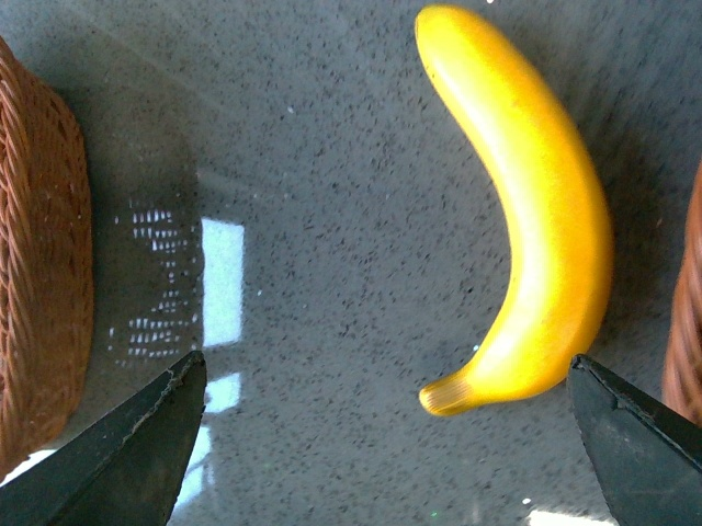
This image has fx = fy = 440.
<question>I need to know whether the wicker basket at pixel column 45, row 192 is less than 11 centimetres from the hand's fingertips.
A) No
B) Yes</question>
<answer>A</answer>
